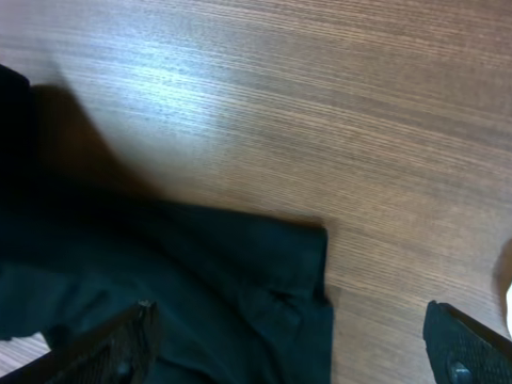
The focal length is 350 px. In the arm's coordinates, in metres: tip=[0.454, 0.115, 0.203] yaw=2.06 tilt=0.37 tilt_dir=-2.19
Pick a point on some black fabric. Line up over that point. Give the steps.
Black fabric: pixel (72, 250)
Going straight down, the gripper lands at: (335, 207)
Offset right in the image ≈ -0.229 m
Offset up in the image ≈ -0.039 m
Image right, in the arm's axes = (cos(yaw), sin(yaw)) = (cos(2.06), sin(2.06)) = (-0.470, 0.883)
Image up, in the arm's axes = (-sin(yaw), cos(yaw)) = (-0.883, -0.470)
Move = offset right × image right + offset up × image up = -0.229 × (-0.470, 0.883) + (-0.039) × (-0.883, -0.470) = (0.142, -0.184) m
Goal = tip + move = (0.454, 0.115) + (0.142, -0.184) = (0.596, -0.069) m
Length of the move = √(0.142² + (-0.184)²) = 0.232 m
Lined up already (within 0.02 m)? 0.232 ≥ 0.02, so no
